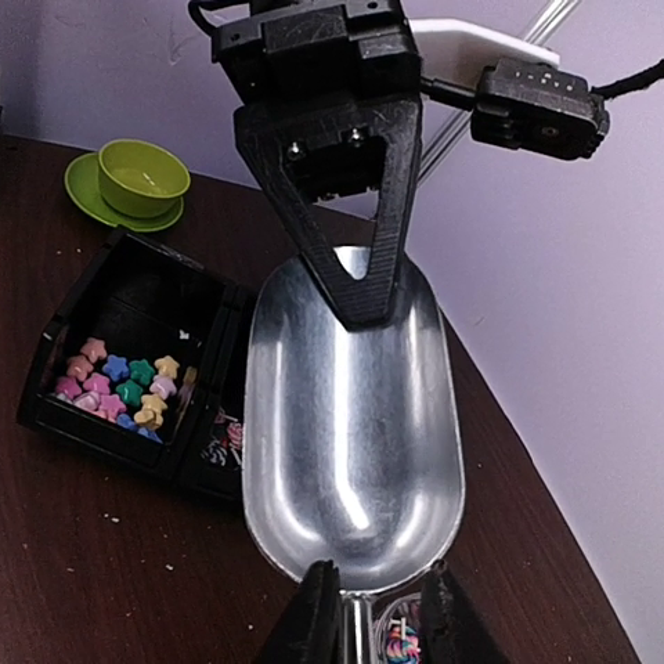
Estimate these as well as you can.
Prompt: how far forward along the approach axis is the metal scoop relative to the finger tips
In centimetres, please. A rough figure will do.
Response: 4 cm

